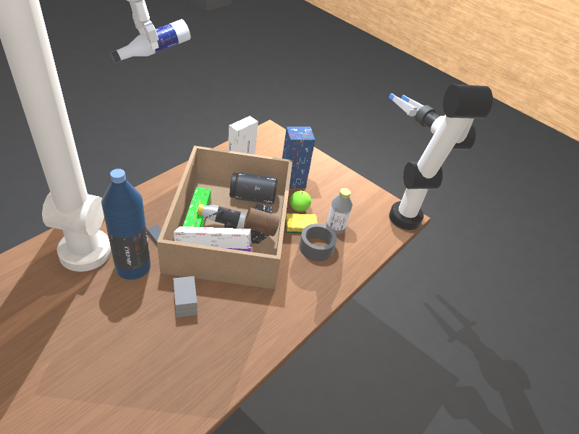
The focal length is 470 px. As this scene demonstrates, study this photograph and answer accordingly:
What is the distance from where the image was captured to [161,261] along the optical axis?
1190mm

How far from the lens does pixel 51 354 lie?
1033mm

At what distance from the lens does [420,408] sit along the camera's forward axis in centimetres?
178.0

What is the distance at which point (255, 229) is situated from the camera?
124.4 centimetres

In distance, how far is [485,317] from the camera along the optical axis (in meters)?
2.122

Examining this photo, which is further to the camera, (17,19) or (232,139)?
(232,139)

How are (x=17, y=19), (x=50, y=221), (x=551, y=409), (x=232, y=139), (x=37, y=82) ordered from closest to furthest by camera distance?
(x=17, y=19) < (x=37, y=82) < (x=50, y=221) < (x=232, y=139) < (x=551, y=409)

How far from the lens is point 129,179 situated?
2489 millimetres

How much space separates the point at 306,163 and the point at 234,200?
0.250 meters

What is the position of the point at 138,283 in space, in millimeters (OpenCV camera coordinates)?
(-380, 167, 1194)

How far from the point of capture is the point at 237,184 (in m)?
1.396

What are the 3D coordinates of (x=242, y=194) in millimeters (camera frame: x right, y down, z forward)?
(-140, -67, 1404)

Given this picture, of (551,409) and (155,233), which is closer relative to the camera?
(155,233)

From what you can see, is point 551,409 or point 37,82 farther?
point 551,409

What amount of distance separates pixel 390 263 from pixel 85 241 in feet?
4.929

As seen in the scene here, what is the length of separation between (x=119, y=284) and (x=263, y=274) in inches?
14.17

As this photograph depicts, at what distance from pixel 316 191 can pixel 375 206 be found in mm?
196

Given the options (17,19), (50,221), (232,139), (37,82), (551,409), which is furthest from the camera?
(551,409)

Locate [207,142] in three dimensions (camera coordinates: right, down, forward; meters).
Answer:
(-0.485, -0.442, 2.801)

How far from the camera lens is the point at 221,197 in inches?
57.22

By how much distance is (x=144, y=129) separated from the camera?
281.2 cm

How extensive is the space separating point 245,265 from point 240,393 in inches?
11.87

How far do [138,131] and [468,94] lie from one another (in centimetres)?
215.5
